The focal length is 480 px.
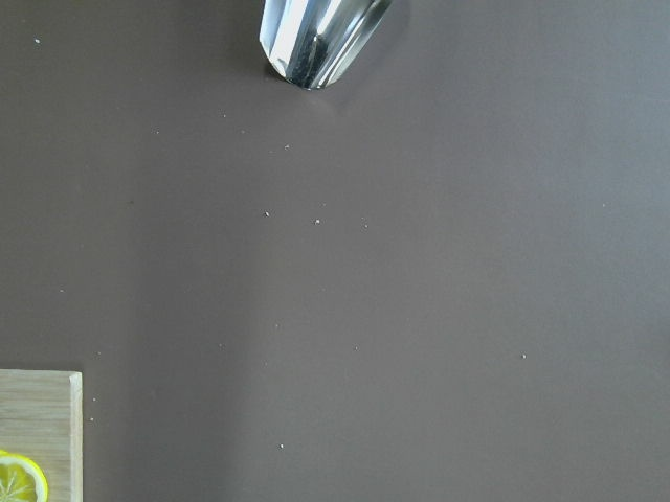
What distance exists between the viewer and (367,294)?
37.6cm

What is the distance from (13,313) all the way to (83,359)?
0.217 feet

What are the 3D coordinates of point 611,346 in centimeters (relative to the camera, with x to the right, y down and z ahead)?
(21.4, 7.6, 37.5)

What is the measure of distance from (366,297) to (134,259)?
0.183 meters

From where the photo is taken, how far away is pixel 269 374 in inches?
14.86

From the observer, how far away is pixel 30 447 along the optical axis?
374 millimetres

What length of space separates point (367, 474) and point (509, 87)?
0.320 m

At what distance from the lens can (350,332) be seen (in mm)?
377

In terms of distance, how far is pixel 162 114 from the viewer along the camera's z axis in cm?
37.6

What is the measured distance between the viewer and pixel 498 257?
375 millimetres

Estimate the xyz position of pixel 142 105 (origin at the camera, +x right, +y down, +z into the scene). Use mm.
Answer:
(-150, -112, 377)

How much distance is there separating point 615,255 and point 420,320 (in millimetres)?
159

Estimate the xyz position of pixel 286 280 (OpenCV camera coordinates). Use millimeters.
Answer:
(-39, 24, 377)

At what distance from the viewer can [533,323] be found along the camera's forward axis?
14.77 inches

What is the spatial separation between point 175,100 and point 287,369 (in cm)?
22.7

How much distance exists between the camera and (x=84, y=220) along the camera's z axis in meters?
0.378

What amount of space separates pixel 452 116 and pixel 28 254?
0.348 metres

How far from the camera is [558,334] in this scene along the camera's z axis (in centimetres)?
37.5
